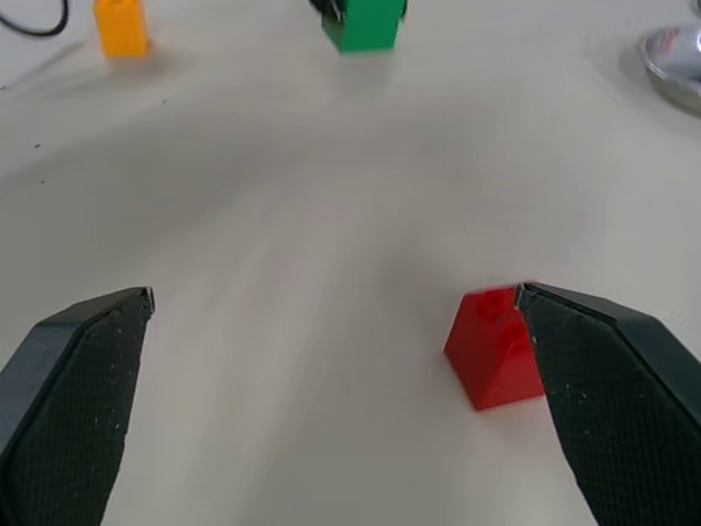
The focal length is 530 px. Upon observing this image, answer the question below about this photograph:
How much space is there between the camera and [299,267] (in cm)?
25.2

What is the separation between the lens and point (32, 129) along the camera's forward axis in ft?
1.013

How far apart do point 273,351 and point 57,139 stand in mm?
202

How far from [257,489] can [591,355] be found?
0.132m

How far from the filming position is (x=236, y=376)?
8.18 inches

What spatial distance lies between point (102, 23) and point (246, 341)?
0.278m

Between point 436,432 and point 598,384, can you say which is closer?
point 598,384

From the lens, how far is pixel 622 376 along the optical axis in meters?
0.074

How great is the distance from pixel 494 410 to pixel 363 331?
0.198ft

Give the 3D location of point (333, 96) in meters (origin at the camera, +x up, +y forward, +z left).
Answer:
(0.114, 0.361, 0.012)

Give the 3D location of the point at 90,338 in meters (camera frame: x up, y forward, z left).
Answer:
(-0.010, 0.071, 0.036)

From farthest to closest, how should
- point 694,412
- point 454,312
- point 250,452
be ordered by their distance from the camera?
point 454,312
point 250,452
point 694,412

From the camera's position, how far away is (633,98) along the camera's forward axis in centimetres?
39.6

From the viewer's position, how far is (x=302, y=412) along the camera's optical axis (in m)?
0.200

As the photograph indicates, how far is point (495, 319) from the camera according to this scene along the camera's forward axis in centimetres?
19.0

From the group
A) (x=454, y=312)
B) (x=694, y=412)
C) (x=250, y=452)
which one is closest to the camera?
(x=694, y=412)

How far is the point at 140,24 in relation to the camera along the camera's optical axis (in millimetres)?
366

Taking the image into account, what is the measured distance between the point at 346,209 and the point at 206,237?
0.075 m

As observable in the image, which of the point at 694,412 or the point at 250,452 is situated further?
the point at 250,452

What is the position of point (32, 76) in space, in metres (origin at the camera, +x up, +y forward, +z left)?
(0.130, 0.349, 0.219)

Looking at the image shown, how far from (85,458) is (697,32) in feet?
1.746

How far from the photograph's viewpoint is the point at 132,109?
33.3 cm

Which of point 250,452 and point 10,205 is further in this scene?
point 10,205
